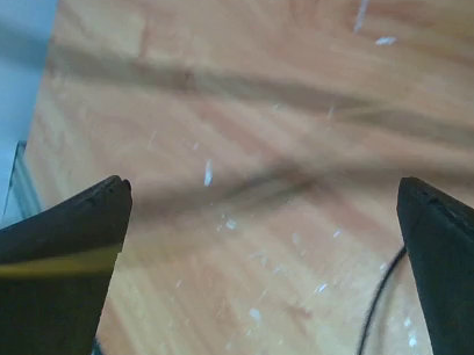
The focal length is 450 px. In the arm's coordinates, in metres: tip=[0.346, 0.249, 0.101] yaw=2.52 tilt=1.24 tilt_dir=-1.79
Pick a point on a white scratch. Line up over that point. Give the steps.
White scratch: at (359, 15)
Going straight down, the gripper lands at: (395, 195)
Error right in the image ≈ -0.014 m
Error up in the image ≈ 0.091 m
Image right, in the arm's axes = (cos(yaw), sin(yaw)) = (cos(2.52), sin(2.52)) = (-0.813, 0.582)
Image up, in the arm's axes = (-sin(yaw), cos(yaw)) = (-0.582, -0.813)
Move = error right × image right + error up × image up = -0.014 × (-0.813, 0.582) + 0.091 × (-0.582, -0.813) = (-0.042, -0.082) m
Target = tip + move = (0.346, 0.249) + (-0.042, -0.082) = (0.304, 0.167) m
Length of the move = √((-0.042)² + (-0.082)²) = 0.092 m
Lined up before moving (within 0.02 m)? 0.092 ≥ 0.02, so no
